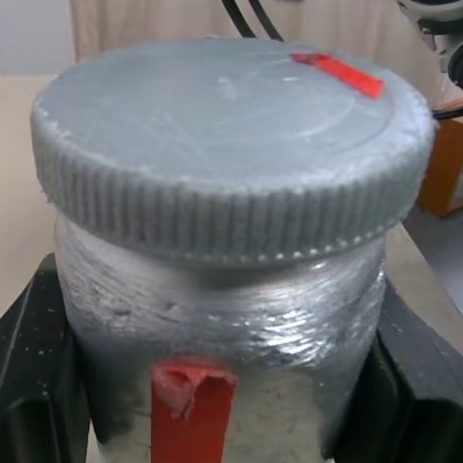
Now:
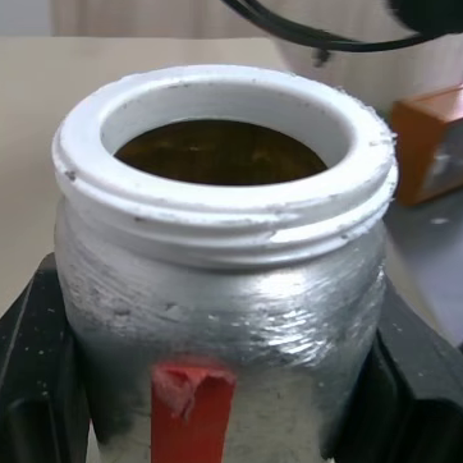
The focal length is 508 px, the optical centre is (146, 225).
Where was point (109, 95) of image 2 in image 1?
moved
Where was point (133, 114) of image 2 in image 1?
moved
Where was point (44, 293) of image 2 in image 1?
on the gripper
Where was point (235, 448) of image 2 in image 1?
on the gripper
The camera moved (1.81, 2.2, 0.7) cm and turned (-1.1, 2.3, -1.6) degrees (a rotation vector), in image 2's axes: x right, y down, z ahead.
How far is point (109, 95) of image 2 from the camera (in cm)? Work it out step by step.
In image 1: it moved, so can't triangulate
Estimated depth ≈ 6.8 cm
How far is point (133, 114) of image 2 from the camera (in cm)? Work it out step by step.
In image 1: it moved, so can't triangulate
Estimated depth ≈ 6.9 cm
